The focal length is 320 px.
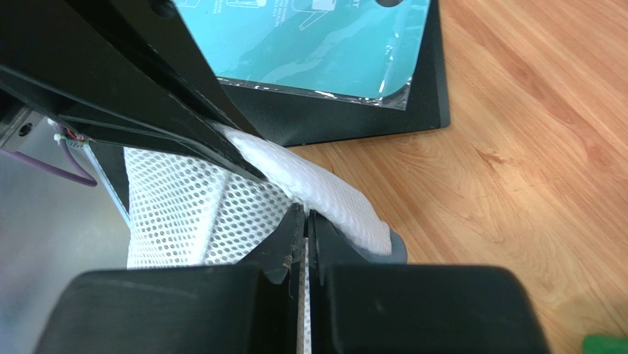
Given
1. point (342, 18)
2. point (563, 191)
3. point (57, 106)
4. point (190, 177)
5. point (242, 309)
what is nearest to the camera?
point (242, 309)

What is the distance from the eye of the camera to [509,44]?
26.1cm

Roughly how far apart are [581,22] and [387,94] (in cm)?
15.5

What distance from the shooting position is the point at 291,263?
8.2 cm

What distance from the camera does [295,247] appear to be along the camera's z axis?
0.094 meters

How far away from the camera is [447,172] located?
0.276 metres

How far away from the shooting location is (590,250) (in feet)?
0.794

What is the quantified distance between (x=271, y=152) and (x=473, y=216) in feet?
0.693

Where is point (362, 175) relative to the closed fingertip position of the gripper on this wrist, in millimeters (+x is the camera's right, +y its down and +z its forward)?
(51, -18, 150)

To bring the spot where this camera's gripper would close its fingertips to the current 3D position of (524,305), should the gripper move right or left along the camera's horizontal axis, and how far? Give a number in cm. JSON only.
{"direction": "right", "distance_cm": 2.3}

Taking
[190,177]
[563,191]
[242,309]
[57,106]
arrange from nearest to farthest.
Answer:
[242,309], [57,106], [190,177], [563,191]

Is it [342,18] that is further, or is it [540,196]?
[342,18]

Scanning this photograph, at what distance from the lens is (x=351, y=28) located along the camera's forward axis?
0.297 m

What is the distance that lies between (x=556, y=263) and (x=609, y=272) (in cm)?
3.3

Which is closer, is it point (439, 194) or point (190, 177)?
point (190, 177)

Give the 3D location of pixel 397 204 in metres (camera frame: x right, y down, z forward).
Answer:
(0.080, 0.026, 0.289)

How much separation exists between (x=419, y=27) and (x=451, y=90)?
63 mm

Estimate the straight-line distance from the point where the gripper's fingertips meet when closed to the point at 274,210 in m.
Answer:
0.017

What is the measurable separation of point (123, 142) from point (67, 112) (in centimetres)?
2.6

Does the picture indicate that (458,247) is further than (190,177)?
Yes

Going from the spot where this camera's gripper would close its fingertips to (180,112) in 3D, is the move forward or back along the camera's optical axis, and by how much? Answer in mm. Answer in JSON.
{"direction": "back", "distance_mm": 46}

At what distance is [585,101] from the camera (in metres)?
0.244

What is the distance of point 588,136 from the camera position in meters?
0.243

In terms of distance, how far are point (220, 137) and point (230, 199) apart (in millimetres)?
43

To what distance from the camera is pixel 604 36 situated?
0.791 ft

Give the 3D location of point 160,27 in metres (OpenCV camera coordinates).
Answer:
(-0.042, -0.042, 0.088)

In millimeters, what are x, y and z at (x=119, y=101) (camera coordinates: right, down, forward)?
(-51, -20, 85)
